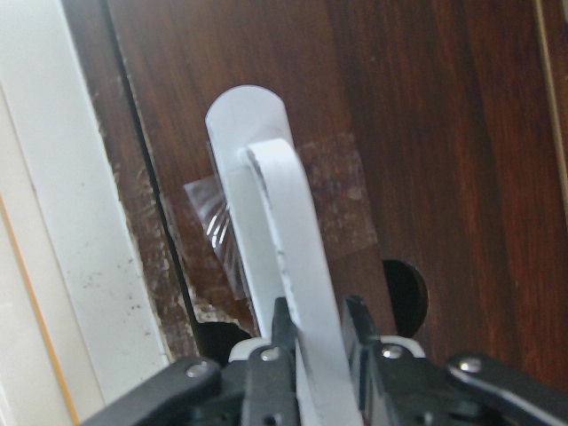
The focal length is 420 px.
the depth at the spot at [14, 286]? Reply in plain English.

It's 15.0 cm away.

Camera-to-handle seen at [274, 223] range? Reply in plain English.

I'd estimate 13.1 cm.

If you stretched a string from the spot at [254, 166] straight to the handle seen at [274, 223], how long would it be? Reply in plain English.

They're about 2.1 cm apart.

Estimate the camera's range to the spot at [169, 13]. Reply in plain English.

Estimated at 15.0 cm.

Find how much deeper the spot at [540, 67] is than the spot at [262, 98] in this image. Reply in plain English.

3.1 cm farther.

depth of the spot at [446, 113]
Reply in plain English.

Estimated at 17.7 cm.

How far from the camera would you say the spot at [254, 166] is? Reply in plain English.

Roughly 13.7 cm.

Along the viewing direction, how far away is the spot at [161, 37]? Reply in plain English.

Roughly 15.0 cm from the viewpoint.

